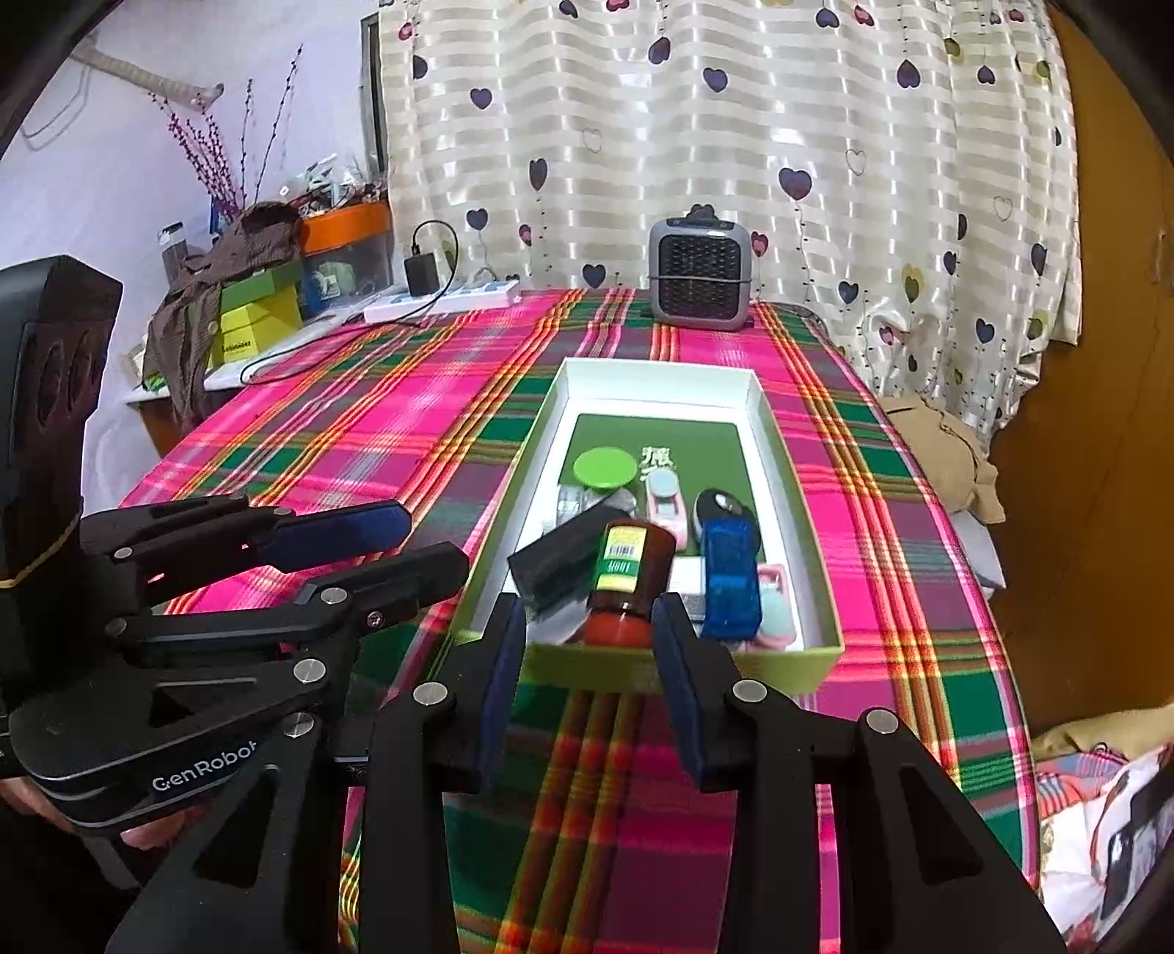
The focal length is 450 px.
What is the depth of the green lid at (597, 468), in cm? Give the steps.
True size ≈ 3.3 cm
Edge pixels: (572, 468), (636, 468)
Size in the image = 636 - 572 = 64 px
Distance = focal length * true size / size in the image = 450 * 3.3 / 64 = 23.2 cm
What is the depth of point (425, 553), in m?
0.126
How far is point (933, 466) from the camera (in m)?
0.514
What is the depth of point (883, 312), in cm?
69.3
